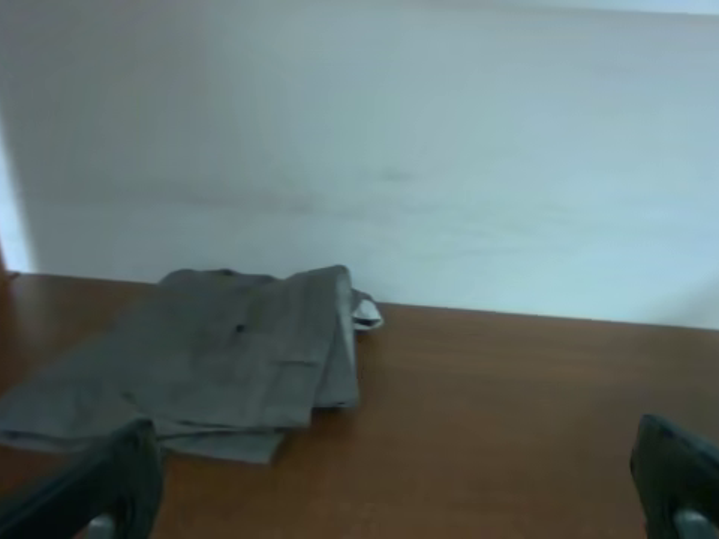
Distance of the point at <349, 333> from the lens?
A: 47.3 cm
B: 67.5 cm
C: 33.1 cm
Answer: A: 47.3 cm
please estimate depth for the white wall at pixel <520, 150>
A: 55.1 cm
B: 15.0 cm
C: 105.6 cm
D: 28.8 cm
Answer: A: 55.1 cm
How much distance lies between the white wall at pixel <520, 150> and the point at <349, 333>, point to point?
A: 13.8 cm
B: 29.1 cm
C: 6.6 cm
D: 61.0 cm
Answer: B: 29.1 cm
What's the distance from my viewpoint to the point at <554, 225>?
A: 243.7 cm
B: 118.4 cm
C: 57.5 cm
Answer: C: 57.5 cm
